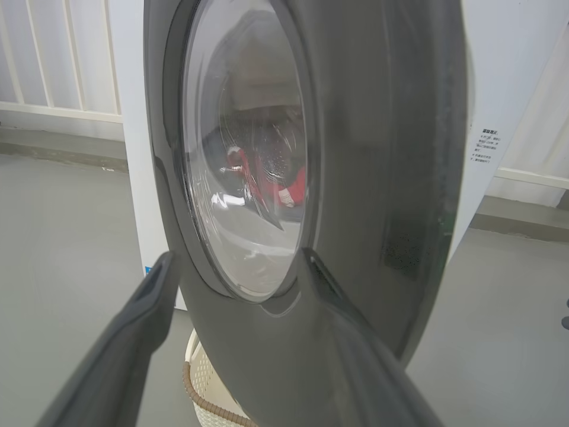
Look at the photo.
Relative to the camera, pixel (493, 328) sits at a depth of 81.2 cm.
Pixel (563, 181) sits 126.0 cm from the camera.
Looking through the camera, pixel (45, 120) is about 127.7 cm away.
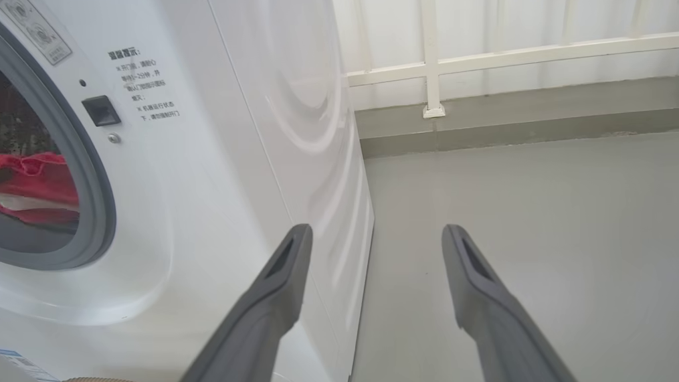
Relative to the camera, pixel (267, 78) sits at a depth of 30.8 cm.
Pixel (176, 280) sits 33.0 cm from the camera.
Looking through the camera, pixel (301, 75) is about 39.4 cm away.
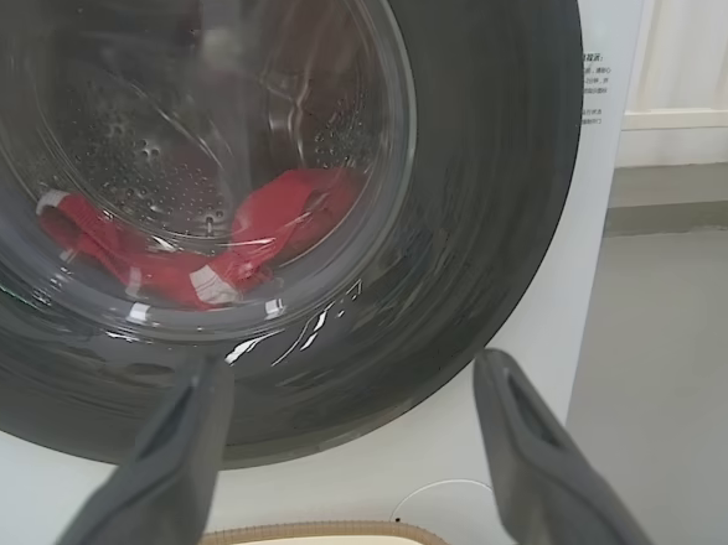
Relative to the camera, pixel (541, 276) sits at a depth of 45.8 cm.
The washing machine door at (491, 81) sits 37.9 cm from the camera.
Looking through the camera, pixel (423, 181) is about 42.1 cm away.
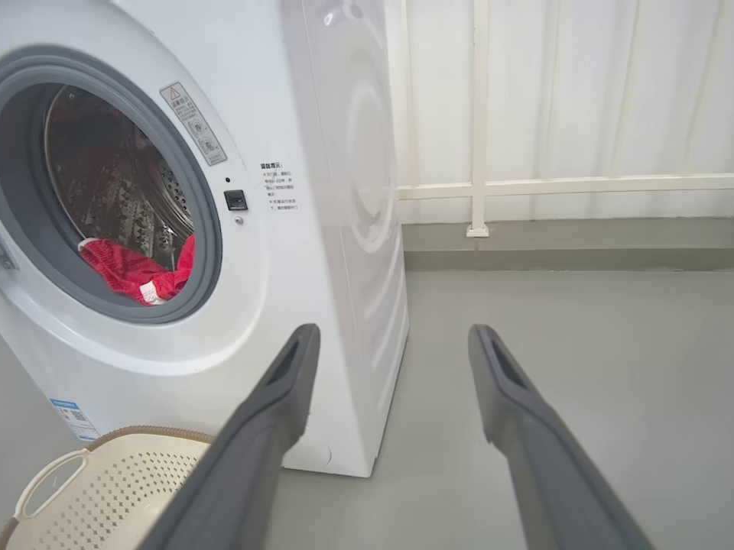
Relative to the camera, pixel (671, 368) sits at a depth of 70.2 cm.
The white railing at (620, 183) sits 112.0 cm from the camera.
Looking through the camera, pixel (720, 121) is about 102.7 cm away.
